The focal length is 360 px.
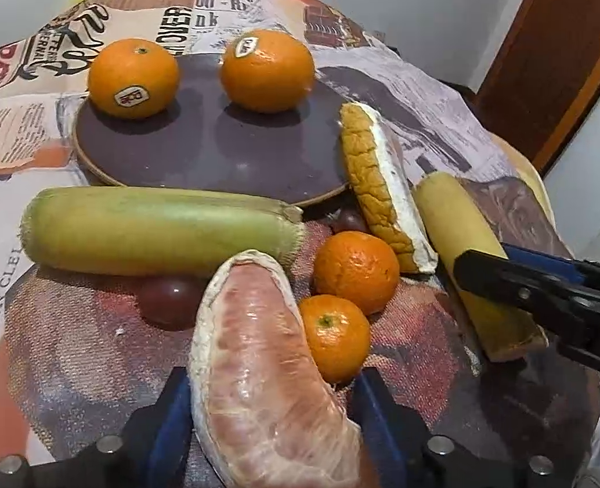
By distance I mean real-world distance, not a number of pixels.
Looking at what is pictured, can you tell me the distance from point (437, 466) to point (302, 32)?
1.679 ft

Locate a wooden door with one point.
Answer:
[584, 27]

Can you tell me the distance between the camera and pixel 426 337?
14.7 cm

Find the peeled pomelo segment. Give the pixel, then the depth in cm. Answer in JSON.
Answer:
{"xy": [265, 376], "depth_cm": 9.5}

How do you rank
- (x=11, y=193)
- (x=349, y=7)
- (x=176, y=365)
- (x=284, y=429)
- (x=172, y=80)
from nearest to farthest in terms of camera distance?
1. (x=284, y=429)
2. (x=176, y=365)
3. (x=11, y=193)
4. (x=172, y=80)
5. (x=349, y=7)

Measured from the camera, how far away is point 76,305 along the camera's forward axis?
0.121 metres

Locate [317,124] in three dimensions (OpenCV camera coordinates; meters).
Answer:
(0.013, -0.085, 0.243)

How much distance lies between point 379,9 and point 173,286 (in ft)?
6.217

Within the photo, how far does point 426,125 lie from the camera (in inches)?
12.23

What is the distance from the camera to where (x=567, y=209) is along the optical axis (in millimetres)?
1085

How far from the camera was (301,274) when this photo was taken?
6.23 inches

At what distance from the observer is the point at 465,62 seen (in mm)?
1947

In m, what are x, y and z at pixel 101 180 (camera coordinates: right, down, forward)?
(-0.105, -0.036, 0.168)

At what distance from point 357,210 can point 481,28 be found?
2328 millimetres

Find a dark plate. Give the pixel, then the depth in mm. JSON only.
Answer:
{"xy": [219, 155], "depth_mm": 204}

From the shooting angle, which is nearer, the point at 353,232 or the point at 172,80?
the point at 353,232

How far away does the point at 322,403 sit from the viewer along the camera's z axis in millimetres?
98

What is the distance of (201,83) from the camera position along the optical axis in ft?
0.823

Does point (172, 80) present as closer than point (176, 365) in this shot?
No

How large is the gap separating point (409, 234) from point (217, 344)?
0.106 metres
